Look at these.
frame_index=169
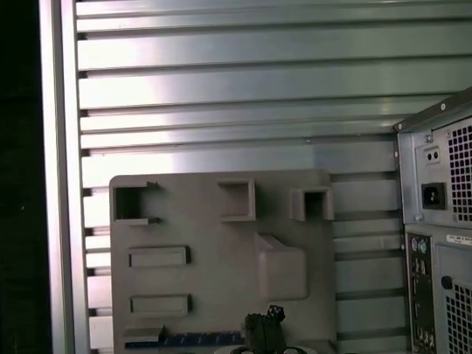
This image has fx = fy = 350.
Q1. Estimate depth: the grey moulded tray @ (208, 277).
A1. 0.333m.

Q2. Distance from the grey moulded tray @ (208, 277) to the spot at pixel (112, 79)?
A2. 0.221m.

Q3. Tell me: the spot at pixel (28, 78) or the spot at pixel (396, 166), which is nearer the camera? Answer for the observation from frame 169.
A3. The spot at pixel (396, 166).

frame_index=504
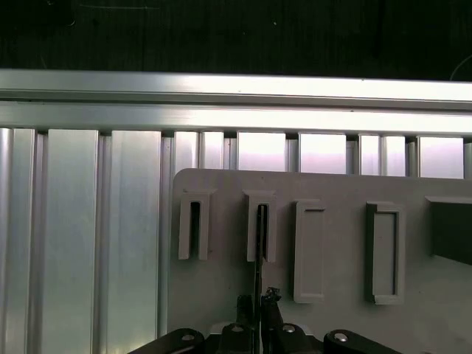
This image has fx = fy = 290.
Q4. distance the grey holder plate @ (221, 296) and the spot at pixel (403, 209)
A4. 0.120m.

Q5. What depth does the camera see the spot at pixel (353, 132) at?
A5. 0.189m.

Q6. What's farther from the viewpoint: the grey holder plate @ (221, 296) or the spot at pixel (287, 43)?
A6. The spot at pixel (287, 43).

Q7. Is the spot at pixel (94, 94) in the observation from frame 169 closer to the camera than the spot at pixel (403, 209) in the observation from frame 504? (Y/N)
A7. N.

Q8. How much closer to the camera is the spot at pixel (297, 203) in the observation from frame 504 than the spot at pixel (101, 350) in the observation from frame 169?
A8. 0.165m.

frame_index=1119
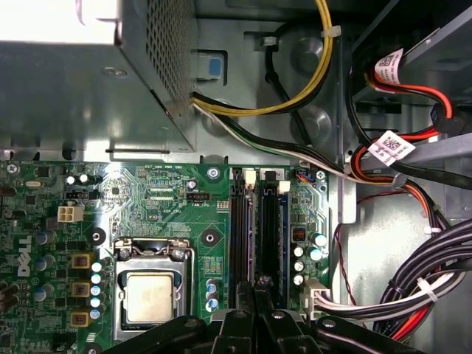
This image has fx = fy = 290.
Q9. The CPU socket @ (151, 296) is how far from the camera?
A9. 0.187m.

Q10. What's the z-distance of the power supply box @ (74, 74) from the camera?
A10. 0.071m.

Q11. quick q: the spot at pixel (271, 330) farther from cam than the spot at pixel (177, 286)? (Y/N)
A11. N.

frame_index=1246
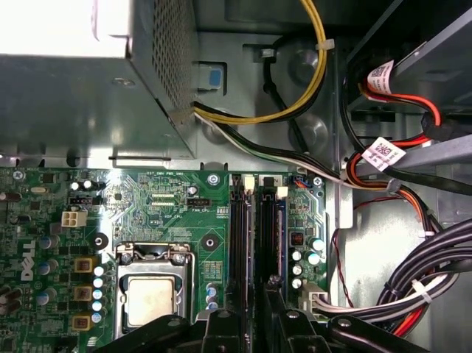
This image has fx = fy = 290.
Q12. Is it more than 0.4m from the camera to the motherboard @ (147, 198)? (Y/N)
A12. N.

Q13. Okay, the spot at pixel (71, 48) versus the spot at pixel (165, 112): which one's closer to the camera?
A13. The spot at pixel (71, 48).

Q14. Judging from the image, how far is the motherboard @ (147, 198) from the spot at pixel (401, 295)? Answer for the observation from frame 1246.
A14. 0.164m.

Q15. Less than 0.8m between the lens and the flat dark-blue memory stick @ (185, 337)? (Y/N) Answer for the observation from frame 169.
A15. Y.

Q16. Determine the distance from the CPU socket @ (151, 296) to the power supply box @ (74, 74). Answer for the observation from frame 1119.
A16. 0.154m.

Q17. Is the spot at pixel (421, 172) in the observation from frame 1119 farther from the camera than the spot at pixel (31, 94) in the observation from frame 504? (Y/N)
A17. N.

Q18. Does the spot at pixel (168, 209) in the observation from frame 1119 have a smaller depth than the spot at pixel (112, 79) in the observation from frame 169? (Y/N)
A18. Y.

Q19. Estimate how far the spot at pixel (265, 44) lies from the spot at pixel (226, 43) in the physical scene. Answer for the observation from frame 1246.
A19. 0.030m.

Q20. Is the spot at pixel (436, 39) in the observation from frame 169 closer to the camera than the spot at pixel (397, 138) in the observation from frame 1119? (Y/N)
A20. N.

